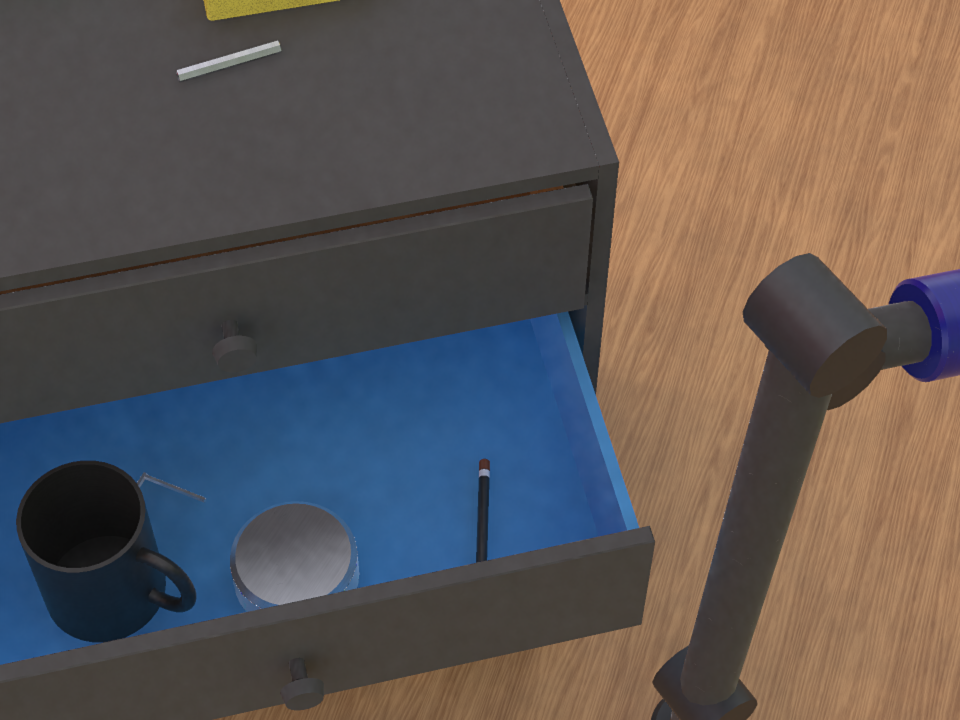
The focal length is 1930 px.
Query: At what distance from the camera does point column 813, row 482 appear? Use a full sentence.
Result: Point column 813, row 482 has a depth from the camera of 1.68 meters.
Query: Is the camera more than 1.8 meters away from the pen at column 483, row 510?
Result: No
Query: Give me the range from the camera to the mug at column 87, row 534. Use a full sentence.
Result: In this image, the depth of the mug at column 87, row 534 is roughly 1.32 meters.
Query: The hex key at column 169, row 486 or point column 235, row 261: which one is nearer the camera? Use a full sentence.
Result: Of the hex key at column 169, row 486 and point column 235, row 261, nearest the camera position is point column 235, row 261.
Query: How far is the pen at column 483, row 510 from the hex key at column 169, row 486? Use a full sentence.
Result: The 3D distance between the pen at column 483, row 510 and the hex key at column 169, row 486 comes to 0.22 meters.
